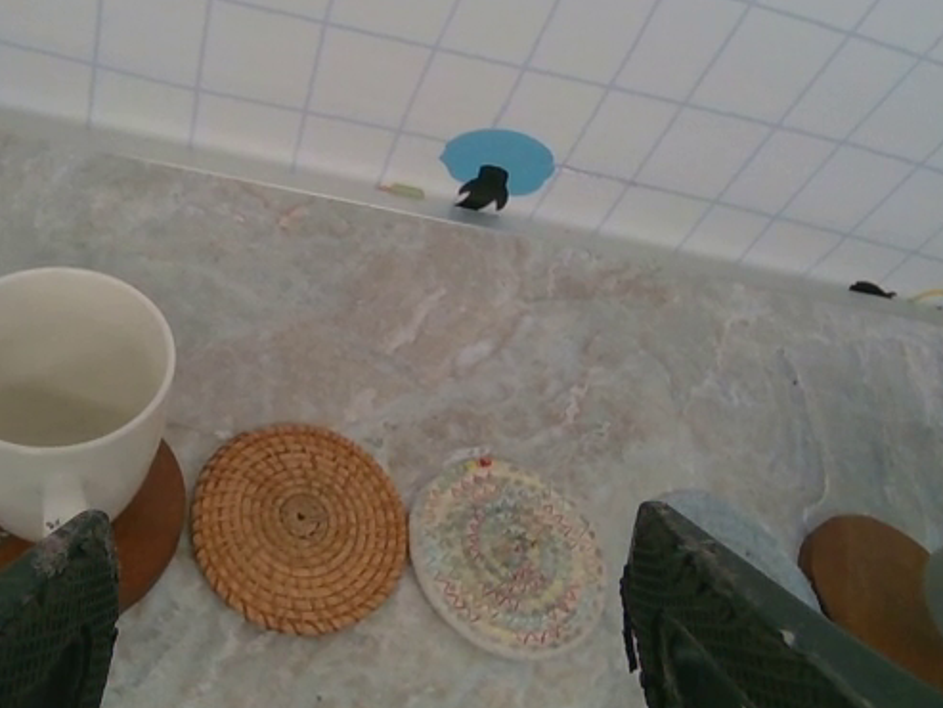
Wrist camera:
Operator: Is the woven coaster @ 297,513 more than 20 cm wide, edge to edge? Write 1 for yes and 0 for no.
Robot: 0
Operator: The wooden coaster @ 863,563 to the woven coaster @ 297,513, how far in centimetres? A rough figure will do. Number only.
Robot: 33
